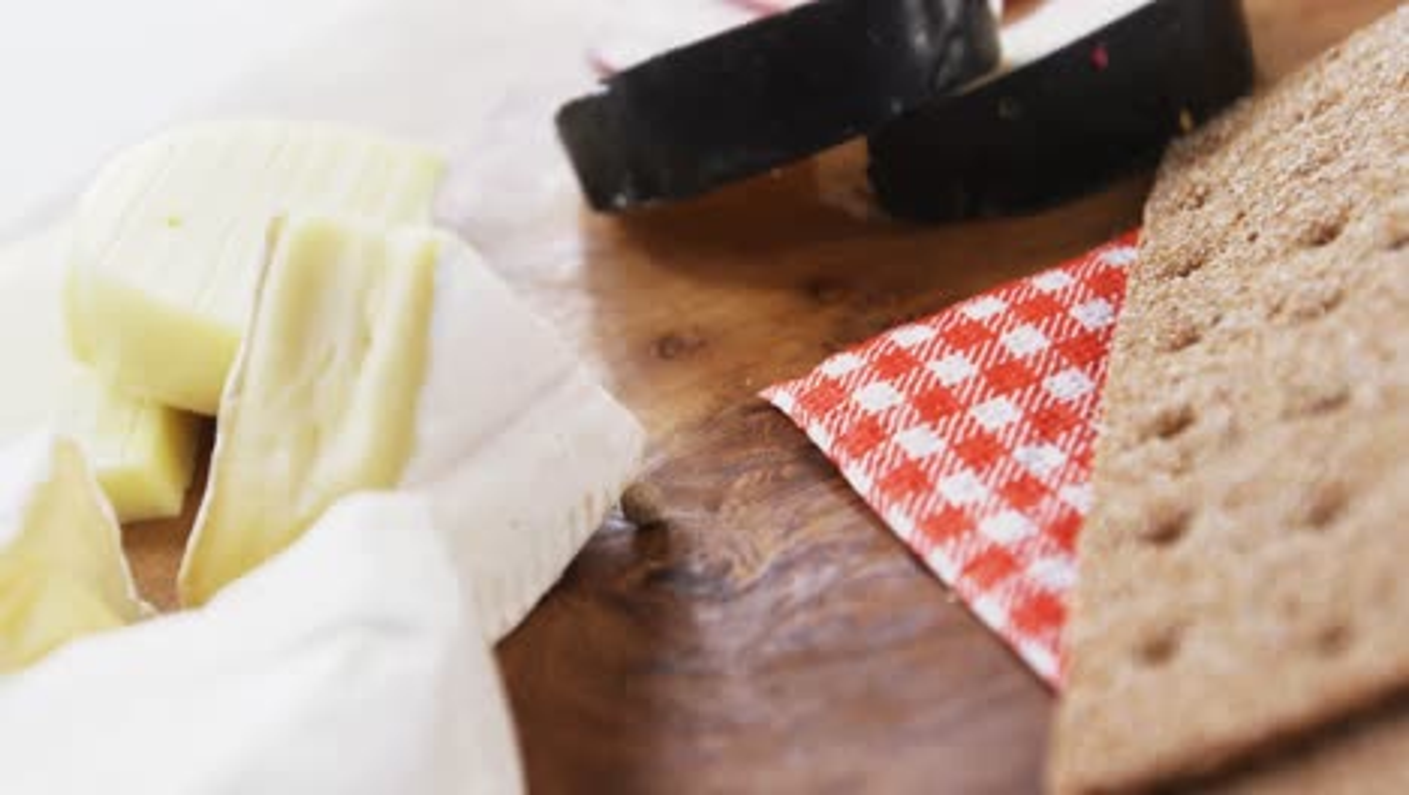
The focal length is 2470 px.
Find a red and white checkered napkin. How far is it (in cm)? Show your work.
Location: (982, 438)
Edges: (970, 606), (1001, 287)
Apparent size = √((1001 - 970)² + (606 - 287)²) = 321 px
Actual size ≈ 4.4 cm
Depth = focal length · actual size / apparent size = 2470 · 4.4 / 321 = 33.9 cm
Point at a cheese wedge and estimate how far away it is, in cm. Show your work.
Location: (410, 417)
Edges: (236, 368), (633, 471)
Apparent size = √((633 - 236)² + (471 - 368)²) = 410 px
Actual size ≈ 5.4 cm
Depth = focal length · actual size / apparent size = 2470 · 5.4 / 410 = 32.5 cm
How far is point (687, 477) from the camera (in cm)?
35.3
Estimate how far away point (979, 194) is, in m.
0.392
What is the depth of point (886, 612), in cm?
31.7
